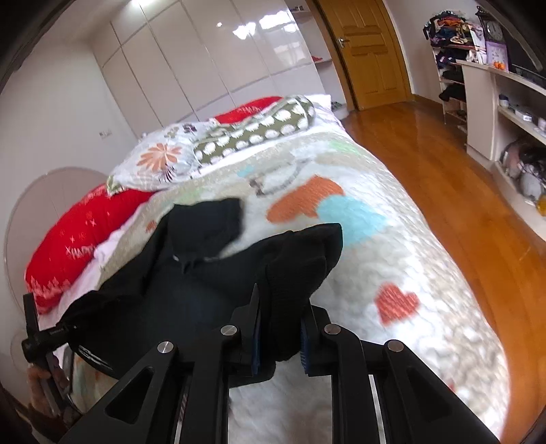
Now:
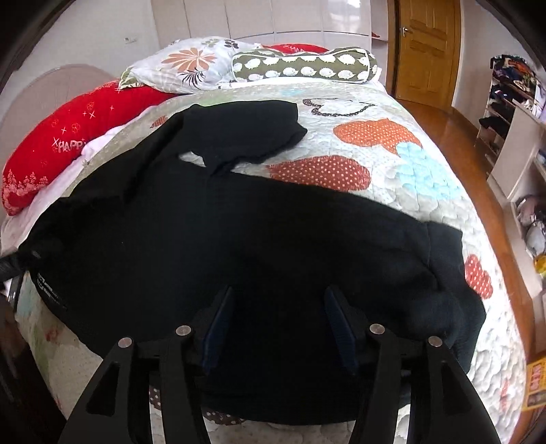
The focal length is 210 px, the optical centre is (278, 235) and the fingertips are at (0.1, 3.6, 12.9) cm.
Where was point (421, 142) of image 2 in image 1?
[343, 188]
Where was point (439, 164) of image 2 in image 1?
[361, 202]
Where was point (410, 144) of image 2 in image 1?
[331, 198]
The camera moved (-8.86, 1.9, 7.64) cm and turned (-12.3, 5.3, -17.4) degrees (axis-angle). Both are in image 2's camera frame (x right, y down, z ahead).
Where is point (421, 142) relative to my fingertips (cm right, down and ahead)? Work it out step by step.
Match in image 1: (343, 188)
Lens distortion: too large to triangulate
Estimated depth ≈ 20.2 cm
Right of the camera ≈ 18.3 cm
Down from the camera ≈ -11.9 cm
From the fingertips = (right, down, depth) − fingertips = (18.3, -11.9, 20.2) − (0.1, 3.6, 12.9) = (18.2, -15.5, 7.3) cm
Between the fingers? no
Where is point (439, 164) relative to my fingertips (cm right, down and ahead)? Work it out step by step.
Match in image 1: (361, 202)
Lens distortion: too large to triangulate
Estimated depth ≈ 18.4 cm
Right of the camera ≈ 19.2 cm
Down from the camera ≈ -8.5 cm
From the fingertips = (right, down, depth) − fingertips = (19.2, -8.5, 18.4) − (0.1, 3.6, 12.9) = (19.1, -12.1, 5.5) cm
Between the fingers? no
